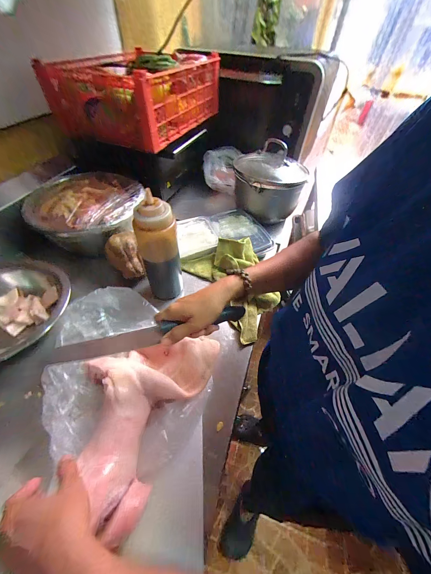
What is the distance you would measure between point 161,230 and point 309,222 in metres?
0.889

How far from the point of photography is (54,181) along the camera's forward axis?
0.591 m

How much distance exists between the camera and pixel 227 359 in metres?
0.443

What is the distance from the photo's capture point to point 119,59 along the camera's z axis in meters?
0.632

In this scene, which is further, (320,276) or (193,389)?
(193,389)

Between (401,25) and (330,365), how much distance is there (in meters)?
1.162

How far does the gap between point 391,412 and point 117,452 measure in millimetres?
316

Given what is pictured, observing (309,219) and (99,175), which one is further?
(309,219)

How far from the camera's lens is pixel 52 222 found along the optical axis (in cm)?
49.9

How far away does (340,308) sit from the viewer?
0.654ft

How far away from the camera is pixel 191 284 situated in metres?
0.559

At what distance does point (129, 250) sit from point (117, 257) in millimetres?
30

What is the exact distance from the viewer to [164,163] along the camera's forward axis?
32.56 inches

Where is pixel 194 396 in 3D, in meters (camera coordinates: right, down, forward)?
(-0.035, 0.181, 0.360)

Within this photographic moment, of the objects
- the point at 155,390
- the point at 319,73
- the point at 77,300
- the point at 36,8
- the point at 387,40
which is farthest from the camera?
the point at 387,40

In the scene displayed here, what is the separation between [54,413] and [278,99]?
1.059 meters

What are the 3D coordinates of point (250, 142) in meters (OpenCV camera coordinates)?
(0.153, -0.630, 0.949)

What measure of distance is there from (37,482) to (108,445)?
7.8cm

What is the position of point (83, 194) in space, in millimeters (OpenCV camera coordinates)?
(-328, -231, 542)

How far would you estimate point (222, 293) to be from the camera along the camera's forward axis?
0.303 m

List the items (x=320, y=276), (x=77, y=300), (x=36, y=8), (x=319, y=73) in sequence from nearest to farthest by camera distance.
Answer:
1. (x=320, y=276)
2. (x=77, y=300)
3. (x=36, y=8)
4. (x=319, y=73)

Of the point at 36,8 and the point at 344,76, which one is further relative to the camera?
the point at 344,76

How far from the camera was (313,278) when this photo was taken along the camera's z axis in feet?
0.802
